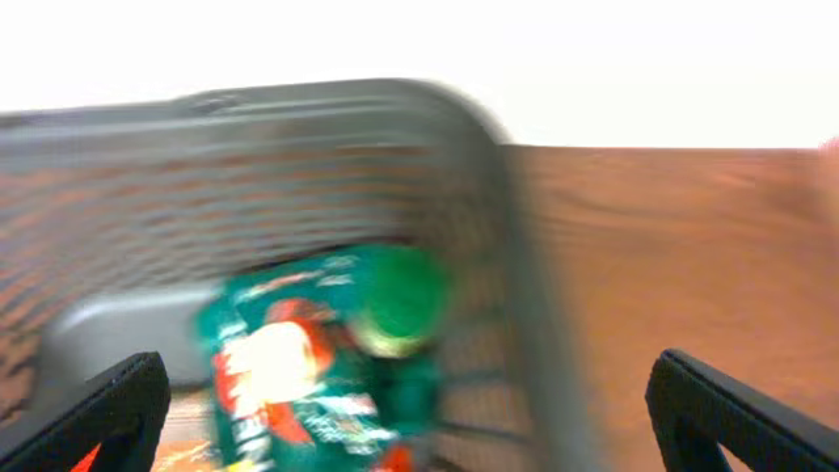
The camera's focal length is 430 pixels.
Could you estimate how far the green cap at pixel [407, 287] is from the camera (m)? About 0.326m
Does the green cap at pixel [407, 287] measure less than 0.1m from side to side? Yes
